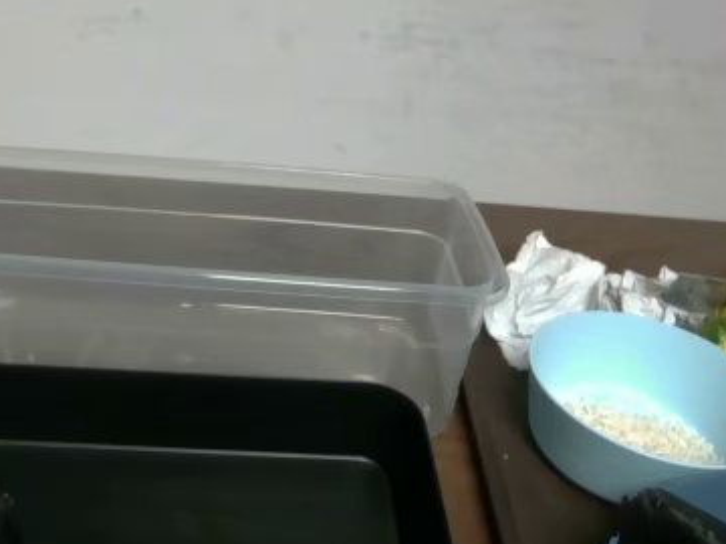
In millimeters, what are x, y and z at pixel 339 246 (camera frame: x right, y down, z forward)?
(-16, -15, 409)

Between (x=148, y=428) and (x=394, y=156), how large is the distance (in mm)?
375

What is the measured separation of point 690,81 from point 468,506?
1.516 ft

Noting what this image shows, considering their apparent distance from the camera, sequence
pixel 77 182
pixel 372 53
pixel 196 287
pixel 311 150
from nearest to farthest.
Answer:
pixel 196 287 → pixel 77 182 → pixel 372 53 → pixel 311 150

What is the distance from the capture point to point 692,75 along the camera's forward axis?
59.1 cm

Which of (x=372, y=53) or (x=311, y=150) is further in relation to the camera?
(x=311, y=150)

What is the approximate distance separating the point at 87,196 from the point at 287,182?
0.121 metres

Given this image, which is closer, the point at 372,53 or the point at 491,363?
the point at 491,363

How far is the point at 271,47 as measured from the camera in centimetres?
55.5

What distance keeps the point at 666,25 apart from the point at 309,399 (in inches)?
18.28

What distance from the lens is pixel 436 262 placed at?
401 mm

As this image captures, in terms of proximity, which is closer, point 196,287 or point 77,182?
point 196,287

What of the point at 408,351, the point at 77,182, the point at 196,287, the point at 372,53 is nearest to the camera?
the point at 196,287

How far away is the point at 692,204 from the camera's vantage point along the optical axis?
2.139 ft

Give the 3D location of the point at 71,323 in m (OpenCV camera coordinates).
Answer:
(-0.130, 0.023, 0.281)

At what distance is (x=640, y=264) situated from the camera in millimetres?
556

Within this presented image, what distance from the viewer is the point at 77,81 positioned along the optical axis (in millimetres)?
556

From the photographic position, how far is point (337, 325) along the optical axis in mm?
291

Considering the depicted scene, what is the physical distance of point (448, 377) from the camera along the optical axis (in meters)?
0.321

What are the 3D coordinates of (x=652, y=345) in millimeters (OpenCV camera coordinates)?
(161, 42, 376)

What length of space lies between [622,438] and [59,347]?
0.919 ft

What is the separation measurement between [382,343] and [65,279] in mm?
140

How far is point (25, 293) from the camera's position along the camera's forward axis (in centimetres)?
27.2
